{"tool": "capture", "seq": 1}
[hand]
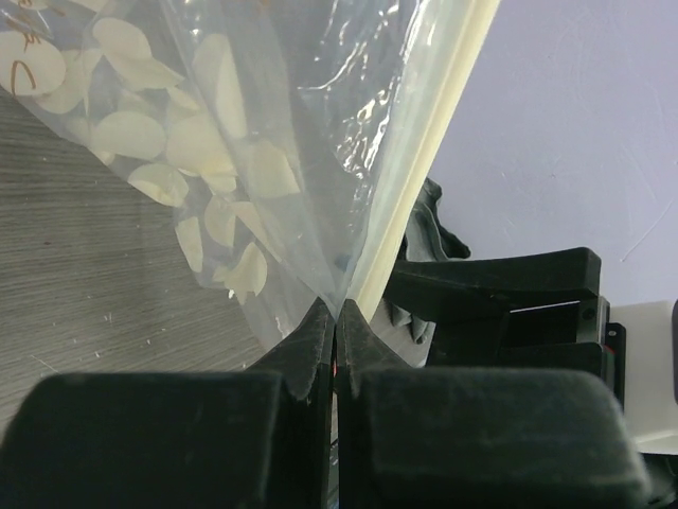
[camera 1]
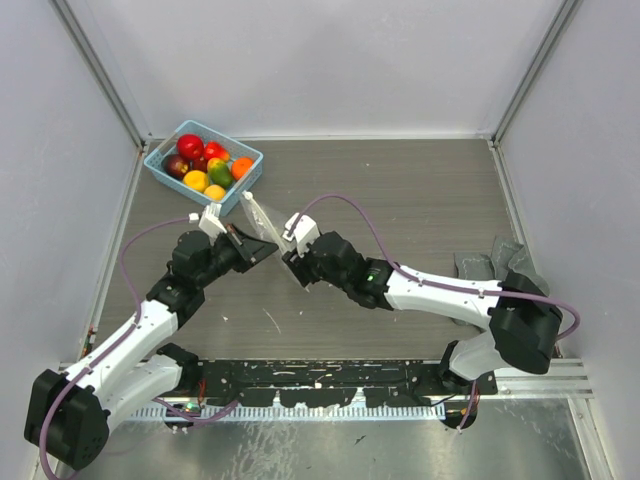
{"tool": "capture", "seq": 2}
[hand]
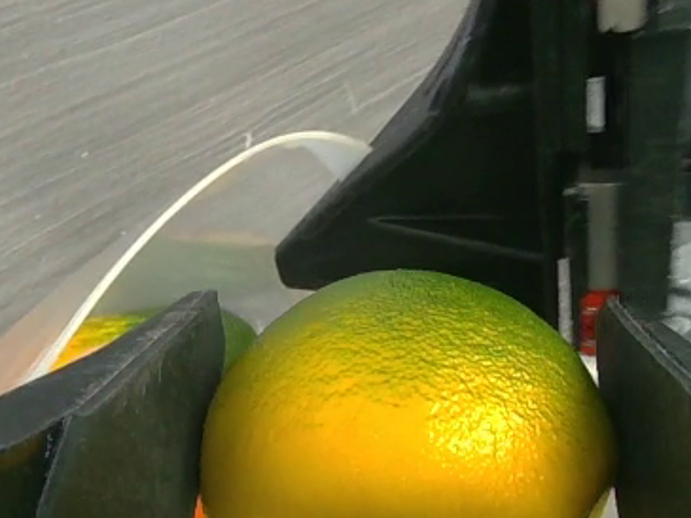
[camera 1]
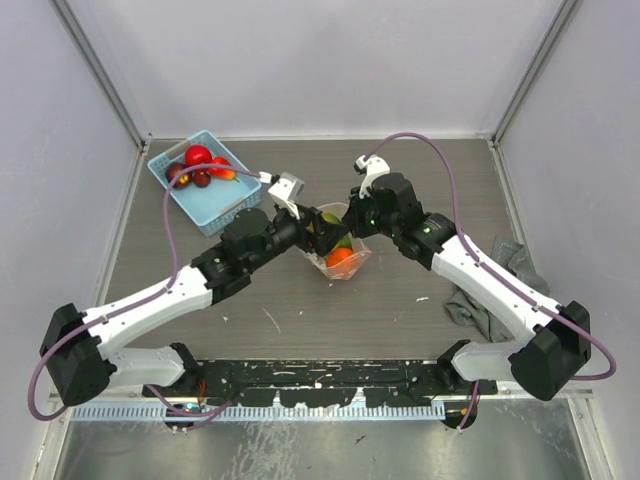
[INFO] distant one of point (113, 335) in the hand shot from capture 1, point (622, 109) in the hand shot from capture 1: point (622, 109) in the hand shot from capture 1
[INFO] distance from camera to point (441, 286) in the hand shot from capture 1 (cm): 21
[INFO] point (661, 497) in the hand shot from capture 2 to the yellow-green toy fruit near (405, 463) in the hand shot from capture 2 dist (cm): 4
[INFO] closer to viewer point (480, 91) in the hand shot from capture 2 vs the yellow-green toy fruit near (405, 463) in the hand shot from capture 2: yellow-green toy fruit near (405, 463) in the hand shot from capture 2
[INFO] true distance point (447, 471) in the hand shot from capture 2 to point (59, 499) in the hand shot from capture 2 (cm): 5
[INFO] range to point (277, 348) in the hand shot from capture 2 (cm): 12
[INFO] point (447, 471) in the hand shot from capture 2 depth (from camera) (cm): 10
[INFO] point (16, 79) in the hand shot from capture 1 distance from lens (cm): 22
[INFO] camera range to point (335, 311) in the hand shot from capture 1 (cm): 13
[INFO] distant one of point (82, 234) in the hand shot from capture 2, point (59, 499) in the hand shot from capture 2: point (82, 234) in the hand shot from capture 2
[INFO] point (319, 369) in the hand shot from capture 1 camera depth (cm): 8
